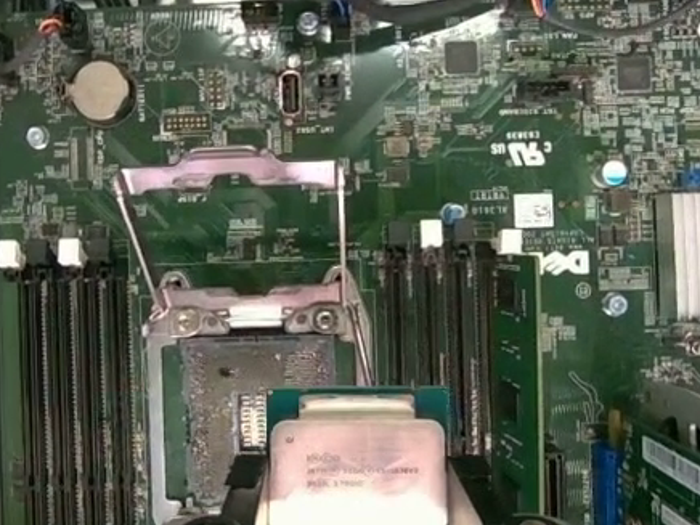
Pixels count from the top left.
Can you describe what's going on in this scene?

A green circuit board fills the view, with an open metal-framed processor socket in the middle and dark memory slots on both sides. At the bottom, a silver-topped chip is held between dark gripper parts in front of the socket. A round coin battery sits near the upper left, and a blue connector is visible at the lower right.

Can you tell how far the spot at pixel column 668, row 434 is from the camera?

18.3 cm

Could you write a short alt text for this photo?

A processor chip held over the open socket of a green computer motherboard.

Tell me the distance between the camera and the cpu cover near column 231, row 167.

21.1 cm

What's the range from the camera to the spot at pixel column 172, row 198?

21.4 cm

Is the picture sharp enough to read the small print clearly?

Not really, the image is soft and grainy, so most of the tiny lettering is hard to make out.

